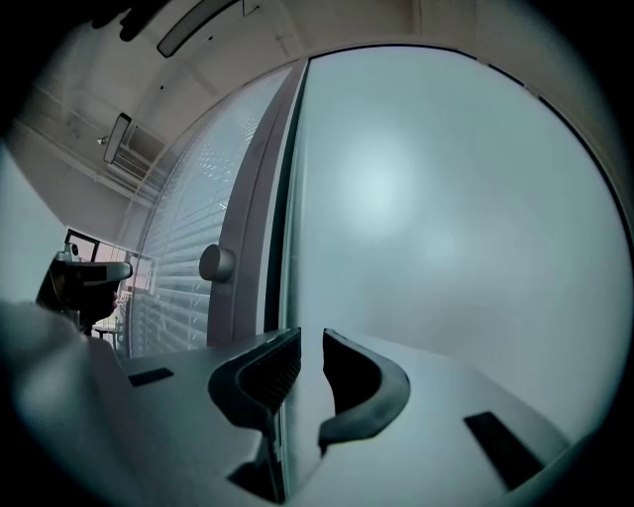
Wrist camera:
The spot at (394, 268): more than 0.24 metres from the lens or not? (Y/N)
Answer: N
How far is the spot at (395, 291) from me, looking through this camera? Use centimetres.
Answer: 13.5 centimetres
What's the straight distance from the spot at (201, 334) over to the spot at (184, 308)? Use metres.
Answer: 0.056 metres
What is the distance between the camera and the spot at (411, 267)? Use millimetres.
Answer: 135 millimetres
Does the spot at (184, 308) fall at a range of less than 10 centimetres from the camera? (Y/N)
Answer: N
